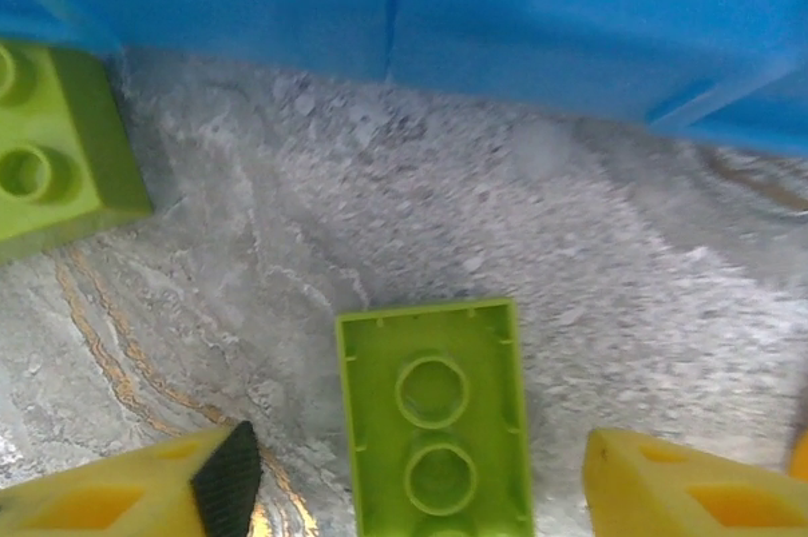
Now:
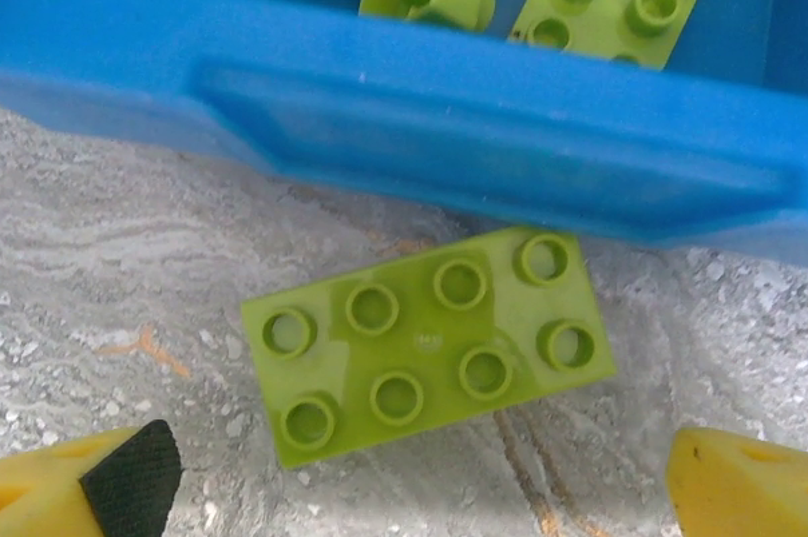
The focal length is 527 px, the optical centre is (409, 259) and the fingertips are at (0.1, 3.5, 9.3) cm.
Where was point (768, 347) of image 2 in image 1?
[365, 188]
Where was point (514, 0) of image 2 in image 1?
out of view
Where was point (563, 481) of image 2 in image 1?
[138, 343]
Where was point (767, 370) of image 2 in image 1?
[363, 213]
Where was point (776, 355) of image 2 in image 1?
[374, 196]
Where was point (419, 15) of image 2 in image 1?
out of view
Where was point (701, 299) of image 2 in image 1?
[289, 137]
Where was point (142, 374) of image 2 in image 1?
out of view
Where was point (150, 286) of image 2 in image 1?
out of view
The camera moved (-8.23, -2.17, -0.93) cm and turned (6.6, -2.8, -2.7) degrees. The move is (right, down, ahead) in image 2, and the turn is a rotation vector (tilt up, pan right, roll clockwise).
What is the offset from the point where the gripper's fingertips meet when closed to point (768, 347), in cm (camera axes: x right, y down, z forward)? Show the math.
Same point in image 1: (365, 188)
Lens distortion: small
Without the rotation = (365, 188) rotated by (-6.6, 2.8, 2.7) degrees = (393, 248)
Shift in x = 393 - 768 = -375 px
Pixels from centre = 393 - 409 = -16 px
Depth = (focal length · move right - pixels from centre · move ahead) / shift = (527 · (-8.23) - (-16) · (-0.93)) / (-375) = (-4337.21 - 14.88) / (-375) = -4352.09 / (-375) = 11.6 cm
Right of the camera = (x - centre x) · depth / focal length = (768 - 409) · 11.6 / 527 = 7.9 cm
Down from the camera = (y - centre y) · depth / focal length = (347 - 259) · 11.6 / 527 = 1.9 cm
From the fingertips = (right, down, depth) - fingertips = (7.9, 1.9, 11.6) - (0.1, 3.5, 9.3) = (7.8, -1.6, 2.3) cm
If I closed now, would that point be between the fingertips? no
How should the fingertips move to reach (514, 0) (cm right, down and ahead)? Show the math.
Same point in image 1: out of view, so can't triangulate
Estimated depth ≈ 11.8 cm
Right of the camera = (x - centre x) · depth / focal length = (514 - 409) · 11.8 / 527 = 2.4 cm
Down from the camera = (y - centre y) · depth / focal length = (0 - 259) · 11.8 / 527 = -5.8 cm
From the fingertips = (right, down, depth) - fingertips = (2.4, -5.8, 11.8) - (0.1, 3.5, 9.3) = (2.3, -9.3, 2.5) cm
If I closed now, would that point be between the fingertips? no
